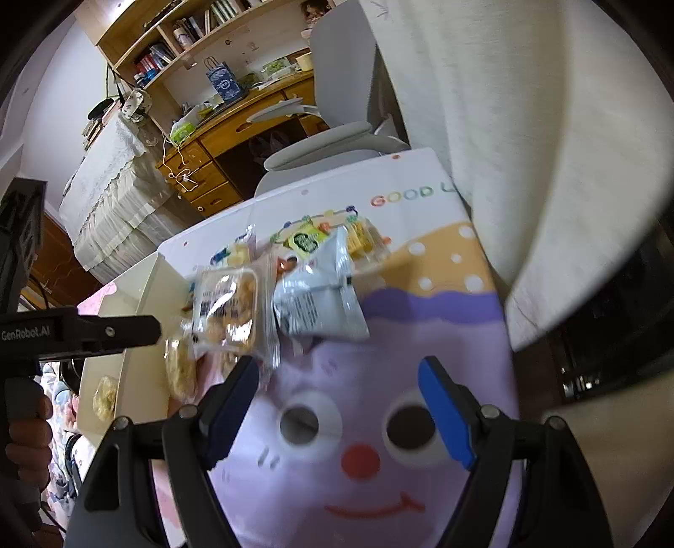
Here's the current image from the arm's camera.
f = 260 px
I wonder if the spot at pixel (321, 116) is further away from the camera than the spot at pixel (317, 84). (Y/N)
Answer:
Y.
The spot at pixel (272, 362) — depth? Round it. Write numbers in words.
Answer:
Twenty-two centimetres.
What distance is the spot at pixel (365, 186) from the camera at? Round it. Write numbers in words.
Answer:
Thirty-four centimetres.
